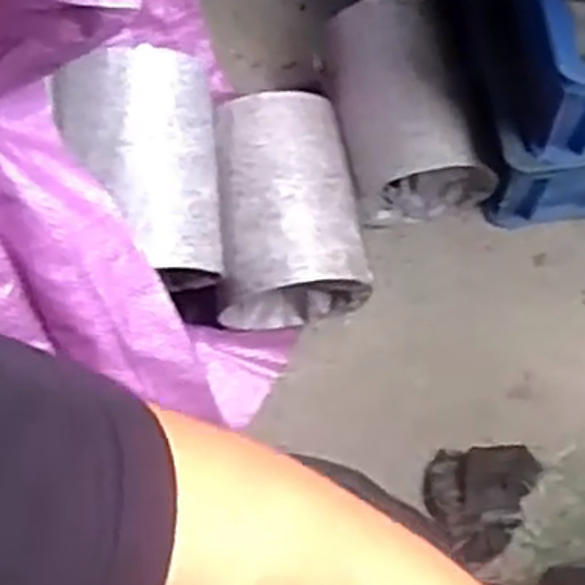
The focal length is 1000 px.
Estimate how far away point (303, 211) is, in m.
0.76
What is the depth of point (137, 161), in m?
0.68
